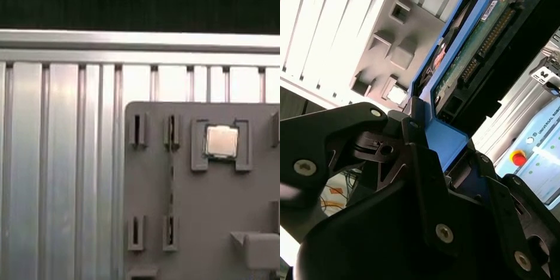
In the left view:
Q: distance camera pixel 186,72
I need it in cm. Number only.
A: 53.4
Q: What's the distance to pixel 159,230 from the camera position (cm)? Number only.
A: 50.3
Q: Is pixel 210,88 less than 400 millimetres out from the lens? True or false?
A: false
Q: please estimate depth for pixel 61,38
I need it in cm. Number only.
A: 55.3
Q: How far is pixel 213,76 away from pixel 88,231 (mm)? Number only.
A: 218
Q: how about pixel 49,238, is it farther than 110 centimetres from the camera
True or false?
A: false
